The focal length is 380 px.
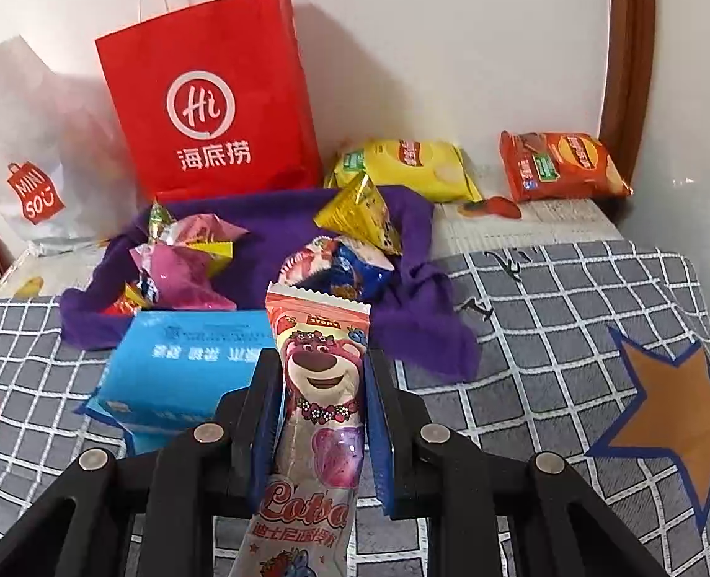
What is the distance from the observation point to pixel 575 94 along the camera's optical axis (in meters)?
0.454

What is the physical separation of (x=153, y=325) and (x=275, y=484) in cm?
20.7

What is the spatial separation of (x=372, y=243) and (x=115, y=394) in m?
0.254

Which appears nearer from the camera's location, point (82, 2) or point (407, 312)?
point (407, 312)

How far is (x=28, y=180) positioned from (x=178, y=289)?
0.328 metres

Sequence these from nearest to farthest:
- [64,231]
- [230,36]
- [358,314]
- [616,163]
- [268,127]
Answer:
[358,314]
[230,36]
[268,127]
[64,231]
[616,163]

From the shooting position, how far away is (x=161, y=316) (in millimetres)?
258

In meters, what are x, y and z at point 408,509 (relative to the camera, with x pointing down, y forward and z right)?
(0.046, 0.070, 0.012)

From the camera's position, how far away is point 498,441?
0.760ft

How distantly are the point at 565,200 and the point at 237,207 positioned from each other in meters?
0.433

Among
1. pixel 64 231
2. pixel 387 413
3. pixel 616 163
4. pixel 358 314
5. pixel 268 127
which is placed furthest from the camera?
pixel 616 163

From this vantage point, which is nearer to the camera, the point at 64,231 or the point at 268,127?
the point at 268,127

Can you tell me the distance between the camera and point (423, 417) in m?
0.091

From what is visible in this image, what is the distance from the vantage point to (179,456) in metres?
0.068

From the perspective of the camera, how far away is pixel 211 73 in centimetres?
33.9

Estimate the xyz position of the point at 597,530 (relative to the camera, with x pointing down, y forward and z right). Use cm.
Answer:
(4.6, 5.1, 4.7)

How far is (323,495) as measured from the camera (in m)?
0.090

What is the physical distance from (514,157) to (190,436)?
508mm

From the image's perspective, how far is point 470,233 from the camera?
0.406 m

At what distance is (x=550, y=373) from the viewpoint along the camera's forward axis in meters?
0.265

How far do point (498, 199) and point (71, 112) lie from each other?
56.7 cm

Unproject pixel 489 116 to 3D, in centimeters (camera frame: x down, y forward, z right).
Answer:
(-24.2, 48.8, 19.8)

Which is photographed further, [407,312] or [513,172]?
[513,172]
